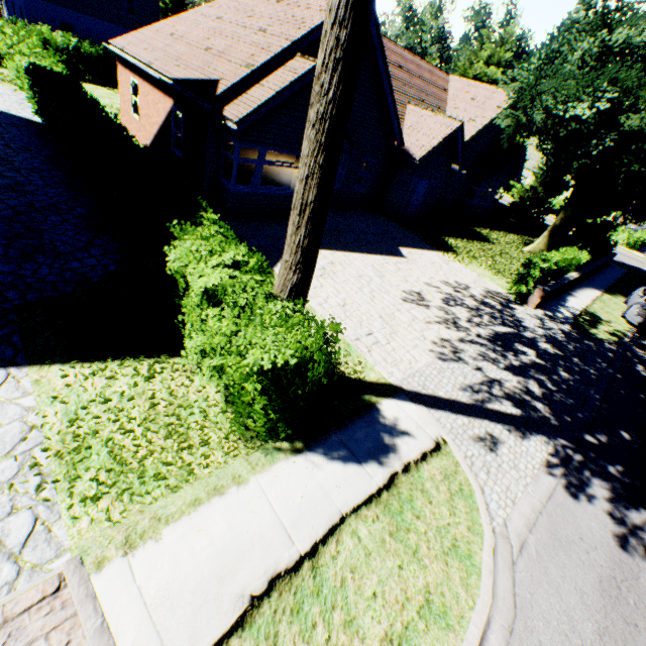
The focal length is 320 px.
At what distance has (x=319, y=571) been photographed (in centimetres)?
414

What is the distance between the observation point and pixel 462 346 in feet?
31.8

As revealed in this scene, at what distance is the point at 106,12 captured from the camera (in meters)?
28.6

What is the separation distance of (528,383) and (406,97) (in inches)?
688

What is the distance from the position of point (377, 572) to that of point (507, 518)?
2795 millimetres

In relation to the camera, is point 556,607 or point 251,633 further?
point 556,607

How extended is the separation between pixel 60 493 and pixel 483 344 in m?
10.5

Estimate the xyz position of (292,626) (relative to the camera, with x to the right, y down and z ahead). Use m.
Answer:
(-0.35, 3.44, 3.66)

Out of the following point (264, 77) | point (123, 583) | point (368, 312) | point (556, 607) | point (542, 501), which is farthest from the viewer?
point (264, 77)

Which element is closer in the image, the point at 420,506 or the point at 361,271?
the point at 420,506

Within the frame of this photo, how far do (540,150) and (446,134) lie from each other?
5034mm

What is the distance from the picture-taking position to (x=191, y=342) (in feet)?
18.3

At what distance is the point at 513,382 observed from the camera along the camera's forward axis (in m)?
8.88

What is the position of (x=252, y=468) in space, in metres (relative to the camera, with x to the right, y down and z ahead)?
(-1.07, 2.23, 4.93)

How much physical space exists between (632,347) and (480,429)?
1160 centimetres

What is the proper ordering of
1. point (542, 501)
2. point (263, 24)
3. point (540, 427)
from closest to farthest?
point (542, 501), point (540, 427), point (263, 24)

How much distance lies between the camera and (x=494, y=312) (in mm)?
12359

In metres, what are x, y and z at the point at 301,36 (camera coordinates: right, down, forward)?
(-0.71, -9.34, 10.55)

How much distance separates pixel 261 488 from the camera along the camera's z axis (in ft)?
15.6

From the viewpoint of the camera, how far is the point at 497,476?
20.4ft

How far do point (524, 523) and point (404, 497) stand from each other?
2303 millimetres

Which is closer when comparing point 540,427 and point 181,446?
point 181,446

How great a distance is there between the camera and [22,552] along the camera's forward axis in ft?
11.7
